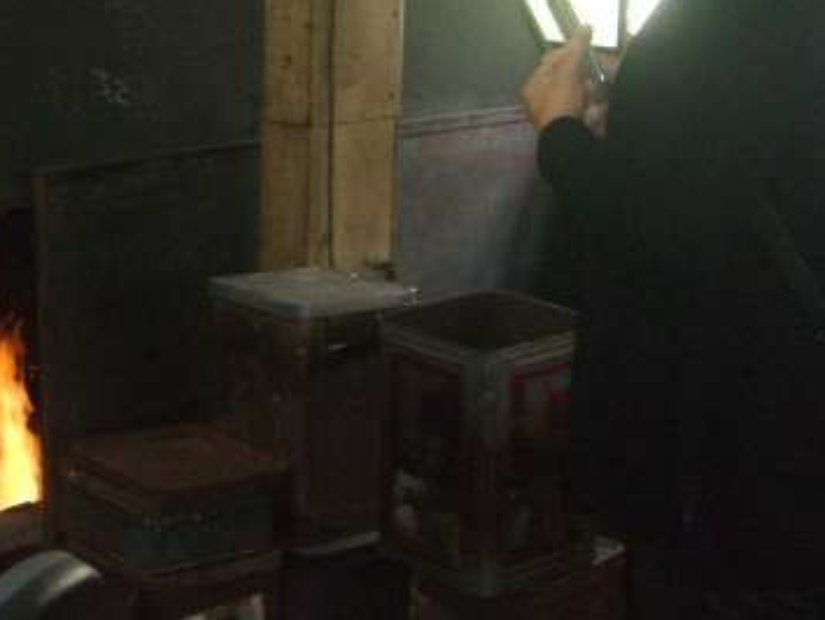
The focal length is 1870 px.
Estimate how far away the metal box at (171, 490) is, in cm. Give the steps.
Edge pixels: (56, 513), (285, 484)
Physical size ≈ 39.5 cm
Size in pixels = √((285 - 56)² + (513 - 484)²) = 231 px
Distance from the camera = focal length × physical size / size in pixels = 1870 × 39.5 / 231 = 319.8 cm
